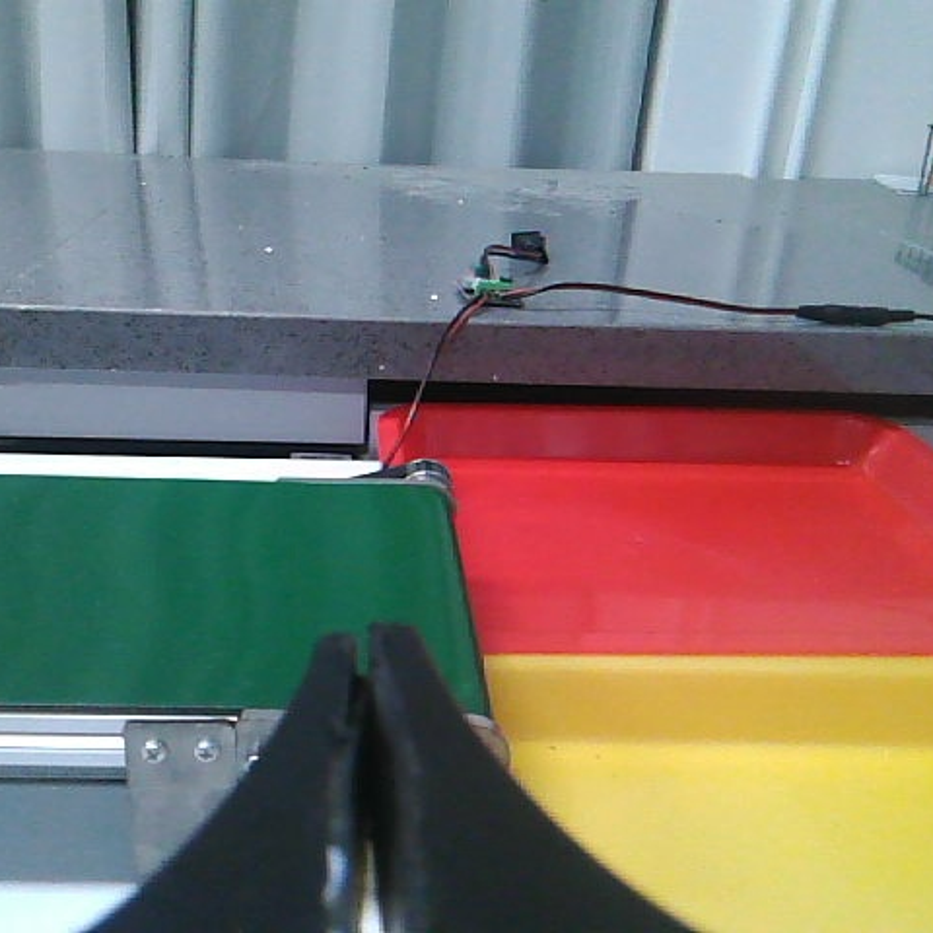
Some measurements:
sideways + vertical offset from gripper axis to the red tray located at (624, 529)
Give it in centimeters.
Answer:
right by 14.2 centimeters, then down by 16.0 centimeters
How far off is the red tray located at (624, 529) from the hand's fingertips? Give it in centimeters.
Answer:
~43.9 centimeters
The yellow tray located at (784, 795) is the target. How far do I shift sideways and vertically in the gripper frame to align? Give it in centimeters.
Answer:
right by 15.2 centimeters, then down by 17.3 centimeters
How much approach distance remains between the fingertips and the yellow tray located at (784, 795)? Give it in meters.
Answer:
~0.189 meters
